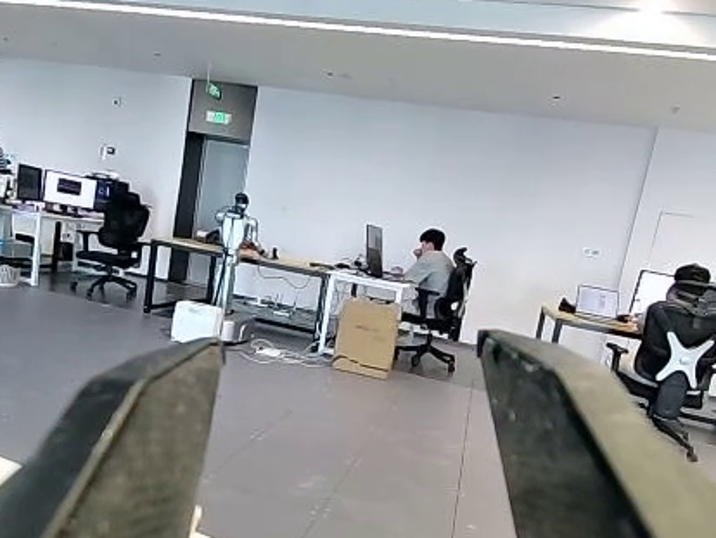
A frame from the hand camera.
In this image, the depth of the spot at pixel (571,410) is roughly 64 mm.
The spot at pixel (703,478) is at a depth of 62 mm.
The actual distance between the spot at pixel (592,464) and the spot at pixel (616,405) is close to 10 mm.
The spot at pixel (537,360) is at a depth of 75 mm.
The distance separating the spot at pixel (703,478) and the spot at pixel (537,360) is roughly 24 mm.
